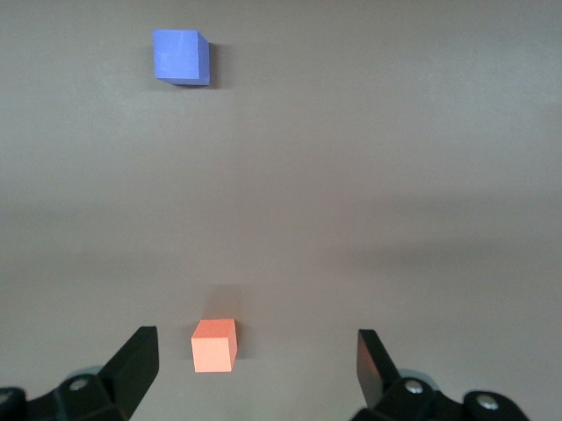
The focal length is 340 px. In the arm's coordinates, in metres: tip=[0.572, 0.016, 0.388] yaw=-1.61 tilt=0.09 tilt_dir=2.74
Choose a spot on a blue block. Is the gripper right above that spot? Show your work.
Blue block: pixel (180, 48)
Where the gripper would land: (281, 200)
Offset right in the image ≈ -0.129 m
Offset up in the image ≈ 0.214 m
Image right, in the arm's axes = (cos(yaw), sin(yaw)) = (cos(-1.61), sin(-1.61)) = (-0.039, -0.999)
Image up, in the arm's axes = (-sin(yaw), cos(yaw)) = (0.999, -0.039)
Move = offset right · image right + offset up · image up = -0.129 · (-0.039, -0.999) + 0.214 · (0.999, -0.039) = (0.219, 0.121) m
Target = tip + move = (0.572, 0.016) + (0.219, 0.121) = (0.791, 0.137) m
Length of the move = √(0.219² + 0.121²) = 0.250 m
Lined up (within 0.02 m)? 0.250 ≥ 0.02, so no
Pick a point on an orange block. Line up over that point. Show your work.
Orange block: pixel (213, 339)
Where the gripper would land: (281, 200)
Offset right in the image ≈ -0.110 m
Offset up in the image ≈ -0.218 m
Image right, in the arm's axes = (cos(yaw), sin(yaw)) = (cos(-1.61), sin(-1.61)) = (-0.039, -0.999)
Image up, in the arm's axes = (-sin(yaw), cos(yaw)) = (0.999, -0.039)
Move = offset right · image right + offset up · image up = -0.110 · (-0.039, -0.999) + (-0.218) · (0.999, -0.039) = (-0.213, 0.118) m
Target = tip + move = (0.572, 0.016) + (-0.213, 0.118) = (0.359, 0.134) m
Length of the move = √((-0.213)² + 0.118²) = 0.244 m
Lined up to begin with (within 0.02 m)? 0.244 ≥ 0.02, so no
